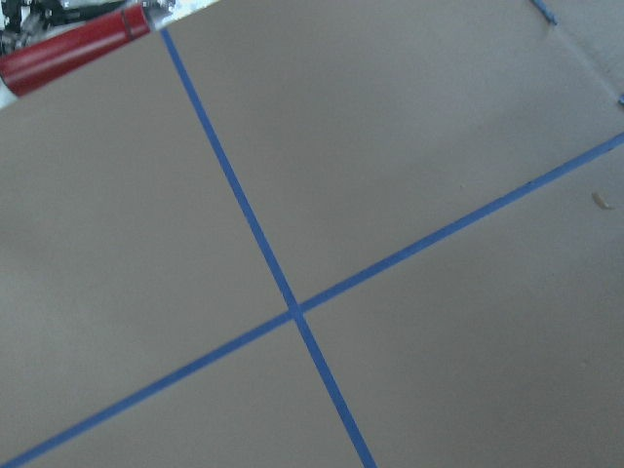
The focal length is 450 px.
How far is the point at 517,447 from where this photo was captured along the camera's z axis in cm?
36.7

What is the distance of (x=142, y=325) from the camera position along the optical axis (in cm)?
44.3

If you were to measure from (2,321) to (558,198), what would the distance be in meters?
0.563

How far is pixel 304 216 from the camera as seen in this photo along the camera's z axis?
45.2 centimetres

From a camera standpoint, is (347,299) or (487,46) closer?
(347,299)

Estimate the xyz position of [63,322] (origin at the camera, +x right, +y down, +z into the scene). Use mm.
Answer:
(-250, 86, 455)

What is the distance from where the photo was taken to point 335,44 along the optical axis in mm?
520

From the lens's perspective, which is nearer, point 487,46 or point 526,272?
point 526,272

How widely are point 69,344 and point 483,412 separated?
15.34 inches

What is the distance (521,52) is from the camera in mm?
484

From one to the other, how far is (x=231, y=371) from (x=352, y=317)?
122 mm

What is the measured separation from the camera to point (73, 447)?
41.4 cm

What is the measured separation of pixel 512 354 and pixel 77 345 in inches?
16.00

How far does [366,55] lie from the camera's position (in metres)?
0.509

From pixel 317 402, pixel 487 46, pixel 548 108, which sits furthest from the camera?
pixel 487 46

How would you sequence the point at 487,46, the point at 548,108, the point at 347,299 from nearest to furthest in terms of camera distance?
the point at 347,299
the point at 548,108
the point at 487,46

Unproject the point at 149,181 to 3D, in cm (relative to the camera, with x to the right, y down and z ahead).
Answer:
(-17.8, -6.0, 49.5)

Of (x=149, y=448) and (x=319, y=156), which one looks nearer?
(x=149, y=448)

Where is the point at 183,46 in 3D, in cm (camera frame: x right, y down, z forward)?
(-15.7, -23.2, 55.2)

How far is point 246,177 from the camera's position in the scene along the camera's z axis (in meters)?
0.478

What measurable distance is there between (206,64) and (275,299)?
297 millimetres

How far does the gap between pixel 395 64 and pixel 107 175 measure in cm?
34.2

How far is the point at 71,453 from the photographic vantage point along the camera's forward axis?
413mm
